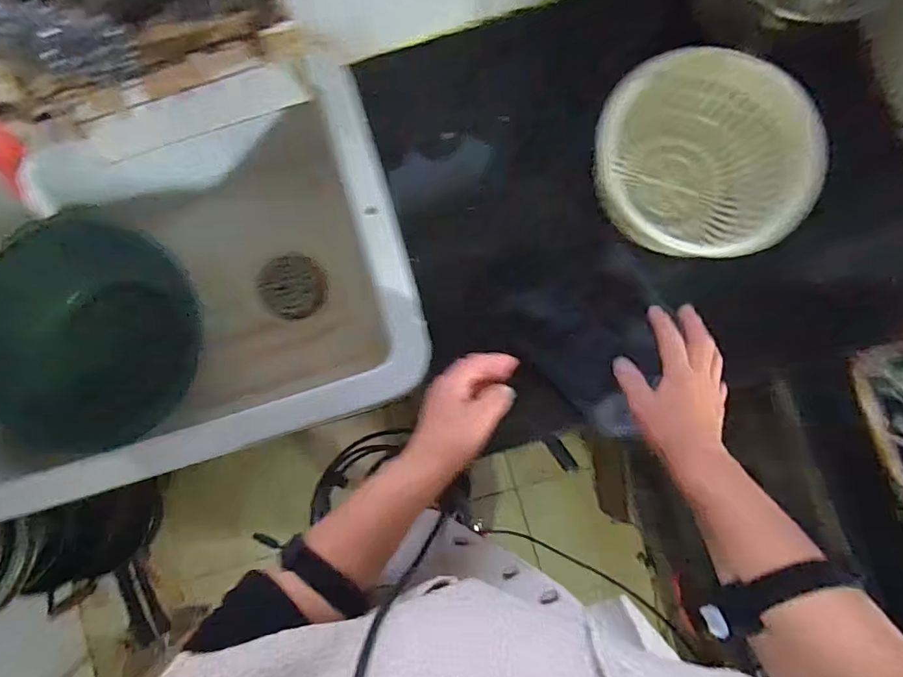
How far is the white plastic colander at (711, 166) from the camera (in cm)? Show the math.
Endpoints: (595, 152), (829, 152)
True span ≈ 25.7 cm
Span in pixels = 829 - 595 = 234 px
Focal length ≈ 480 px
Distance from the camera = focal length × true span / span in pixels = 480 × 25.7 / 234 = 52.7 cm
